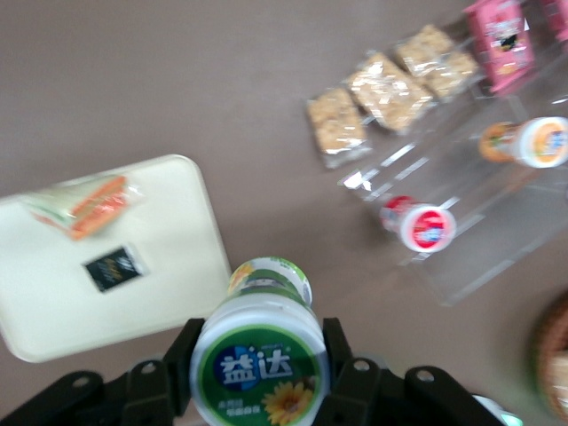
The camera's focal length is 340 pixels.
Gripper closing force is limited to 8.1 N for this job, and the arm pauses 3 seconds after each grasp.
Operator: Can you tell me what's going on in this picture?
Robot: A black gripper holds a white bottle with a green label over a brownish-grey surface, with a white tray of small packages on the left and wrapped snacks and small bottles around a clear plastic organizer on the right.
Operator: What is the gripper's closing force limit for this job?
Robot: The closing force is limited to 8.1 N.
Operator: Is point column 220, row 41 in excess of 30 centimeters from the lens? Answer yes or no.
Robot: Yes
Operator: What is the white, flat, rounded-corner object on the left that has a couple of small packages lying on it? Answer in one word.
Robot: Tray
Operator: From where this photo was taken, how far away is point column 400, row 89? A rough figure will do.
Robot: 47 centimeters
Operator: Kindly provide the distance between point column 400, row 89 and point column 77, row 411. A rough figure will do.
Robot: 49 centimeters
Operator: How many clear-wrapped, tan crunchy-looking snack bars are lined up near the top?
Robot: Three bars
Operator: Taking depth into account, what's the distance between the tray located at column 169, row 257 and the green gum located at column 262, row 356? A rough figure will do.
Robot: 46 centimeters
